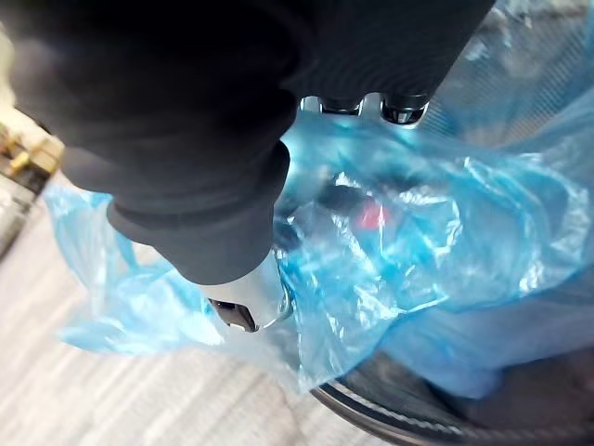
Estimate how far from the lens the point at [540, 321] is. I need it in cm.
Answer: 12.7
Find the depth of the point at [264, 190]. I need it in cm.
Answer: 6.2
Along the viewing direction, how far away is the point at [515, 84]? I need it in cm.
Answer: 14.5
